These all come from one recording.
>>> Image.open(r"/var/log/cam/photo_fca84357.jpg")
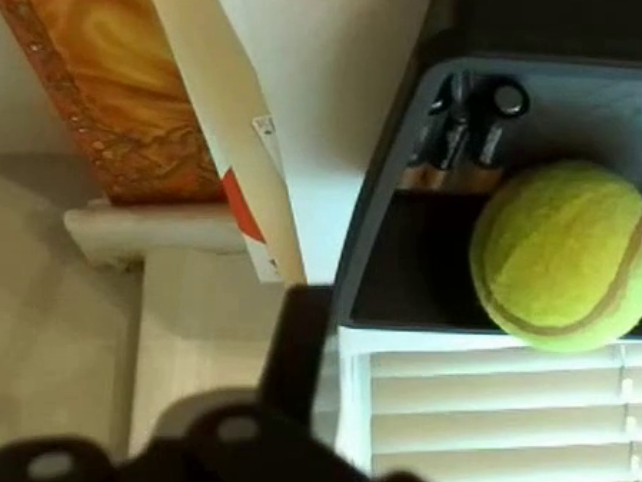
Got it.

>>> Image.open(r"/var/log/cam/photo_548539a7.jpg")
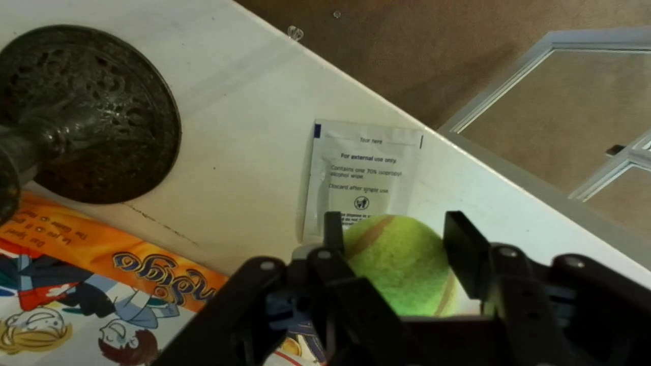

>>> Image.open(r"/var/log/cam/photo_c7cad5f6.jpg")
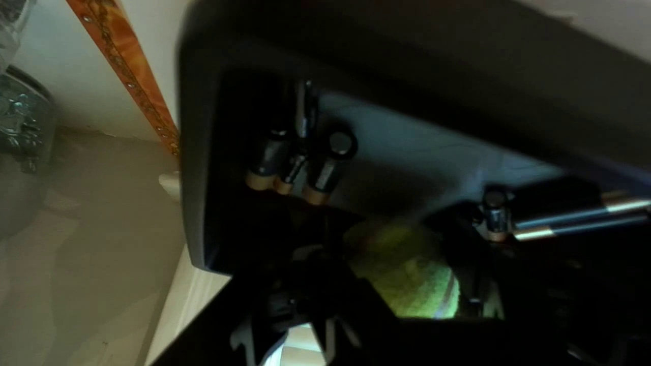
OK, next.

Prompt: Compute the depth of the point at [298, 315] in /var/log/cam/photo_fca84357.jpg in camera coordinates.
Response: The point at [298, 315] in /var/log/cam/photo_fca84357.jpg appears at a camera distance of 14.6 cm.

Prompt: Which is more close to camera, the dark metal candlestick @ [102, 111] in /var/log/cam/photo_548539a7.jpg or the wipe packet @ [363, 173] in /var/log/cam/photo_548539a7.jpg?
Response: Comparing how far the dark metal candlestick @ [102, 111] in /var/log/cam/photo_548539a7.jpg and the wipe packet @ [363, 173] in /var/log/cam/photo_548539a7.jpg are from the camera, the nearer is the dark metal candlestick.

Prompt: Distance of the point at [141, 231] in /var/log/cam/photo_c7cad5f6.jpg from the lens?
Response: The range from the camera to the point at [141, 231] in /var/log/cam/photo_c7cad5f6.jpg is 38.2 cm.

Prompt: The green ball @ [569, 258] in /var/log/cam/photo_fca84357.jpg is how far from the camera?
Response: The distance between the camera and the green ball @ [569, 258] in /var/log/cam/photo_fca84357.jpg comes out to 31.9 cm.

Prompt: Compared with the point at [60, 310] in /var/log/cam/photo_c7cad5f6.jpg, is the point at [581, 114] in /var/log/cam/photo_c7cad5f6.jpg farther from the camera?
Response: No

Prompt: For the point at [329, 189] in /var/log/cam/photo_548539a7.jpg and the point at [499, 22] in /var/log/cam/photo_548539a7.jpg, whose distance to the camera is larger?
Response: Comparing the point at [499, 22] in /var/log/cam/photo_548539a7.jpg and the point at [329, 189] in /var/log/cam/photo_548539a7.jpg, the more distant object is the point at [499, 22] in /var/log/cam/photo_548539a7.jpg.

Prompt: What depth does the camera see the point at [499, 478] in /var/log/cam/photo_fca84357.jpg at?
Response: The point at [499, 478] in /var/log/cam/photo_fca84357.jpg appears at a camera distance of 50.3 cm.

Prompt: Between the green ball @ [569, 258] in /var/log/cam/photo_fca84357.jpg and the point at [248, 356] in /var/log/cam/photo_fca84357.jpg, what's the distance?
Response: From the green ball @ [569, 258] in /var/log/cam/photo_fca84357.jpg to the point at [248, 356] in /var/log/cam/photo_fca84357.jpg it is 22.6 cm.

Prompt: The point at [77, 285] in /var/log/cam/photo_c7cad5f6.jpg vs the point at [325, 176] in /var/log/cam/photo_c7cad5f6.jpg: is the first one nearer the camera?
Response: No

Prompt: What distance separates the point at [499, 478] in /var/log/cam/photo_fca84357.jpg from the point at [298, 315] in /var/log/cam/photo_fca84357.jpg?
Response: The distance separating the point at [499, 478] in /var/log/cam/photo_fca84357.jpg and the point at [298, 315] in /var/log/cam/photo_fca84357.jpg is roughly 38.2 cm.

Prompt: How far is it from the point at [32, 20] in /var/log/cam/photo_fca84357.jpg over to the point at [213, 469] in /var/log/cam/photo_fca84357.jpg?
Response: The actual distance between the point at [32, 20] in /var/log/cam/photo_fca84357.jpg and the point at [213, 469] in /var/log/cam/photo_fca84357.jpg is close to 31.5 cm.

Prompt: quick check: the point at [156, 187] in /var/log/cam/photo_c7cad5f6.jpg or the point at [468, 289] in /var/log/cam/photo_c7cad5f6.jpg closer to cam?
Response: Checking the point at [156, 187] in /var/log/cam/photo_c7cad5f6.jpg against the point at [468, 289] in /var/log/cam/photo_c7cad5f6.jpg, the one with less depth is the point at [468, 289] in /var/log/cam/photo_c7cad5f6.jpg.

